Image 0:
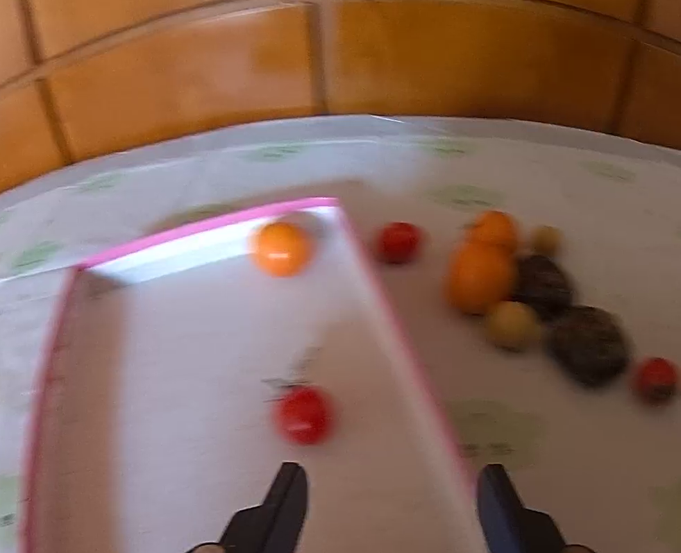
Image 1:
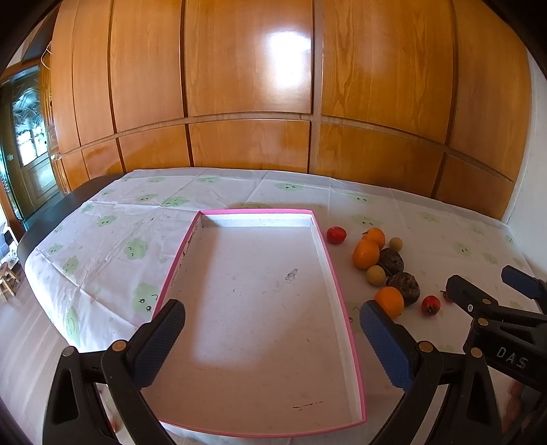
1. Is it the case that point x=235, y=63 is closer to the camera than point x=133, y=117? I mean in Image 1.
yep
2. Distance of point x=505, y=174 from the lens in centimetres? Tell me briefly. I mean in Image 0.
Looks like 37 centimetres.
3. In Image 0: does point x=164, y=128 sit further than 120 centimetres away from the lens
nope
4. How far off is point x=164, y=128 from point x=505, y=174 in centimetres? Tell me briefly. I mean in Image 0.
Roughly 41 centimetres.
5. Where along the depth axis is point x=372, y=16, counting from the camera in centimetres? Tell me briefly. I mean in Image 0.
Estimated at 42 centimetres.
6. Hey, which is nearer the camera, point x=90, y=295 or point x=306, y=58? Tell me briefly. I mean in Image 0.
The nearer one is point x=90, y=295.
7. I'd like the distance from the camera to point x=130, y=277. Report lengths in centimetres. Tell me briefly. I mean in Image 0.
Its depth is about 27 centimetres.
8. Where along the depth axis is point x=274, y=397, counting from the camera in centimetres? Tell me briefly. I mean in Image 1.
14 centimetres, roughly.
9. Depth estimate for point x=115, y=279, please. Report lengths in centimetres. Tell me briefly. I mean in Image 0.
27 centimetres or so.
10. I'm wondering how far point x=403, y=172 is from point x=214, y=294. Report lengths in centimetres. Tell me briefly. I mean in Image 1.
About 55 centimetres apart.
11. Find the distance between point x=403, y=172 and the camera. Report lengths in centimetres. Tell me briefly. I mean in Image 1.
That's 47 centimetres.
